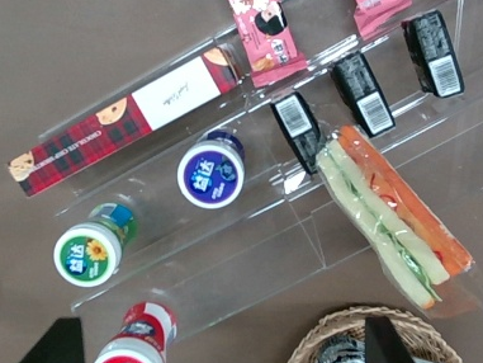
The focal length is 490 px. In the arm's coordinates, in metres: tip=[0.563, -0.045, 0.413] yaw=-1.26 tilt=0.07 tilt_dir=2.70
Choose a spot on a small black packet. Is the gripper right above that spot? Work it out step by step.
Small black packet: at (429, 45)
Spot straight below the gripper: (269, 136)
Gap right in the picture ≈ 0.138 m
Gap up in the picture ≈ 0.094 m
Picture right, in the arm's axes = (cos(yaw), sin(yaw)) = (cos(-1.26), sin(-1.26)) = (0.306, -0.952)
Picture up, in the arm's axes = (-sin(yaw), cos(yaw)) = (0.952, 0.306)
Move = gap right × picture right + gap up × picture up = 0.138 × (0.306, -0.952) + 0.094 × (0.952, 0.306) = (0.132, -0.103) m
New position = tip + move = (0.563, -0.045) + (0.132, -0.103) = (0.695, -0.148) m
Length of the move = √(0.132² + (-0.103)²) = 0.167 m
Lined up (within 0.02 m)? 0.167 ≥ 0.02, so no
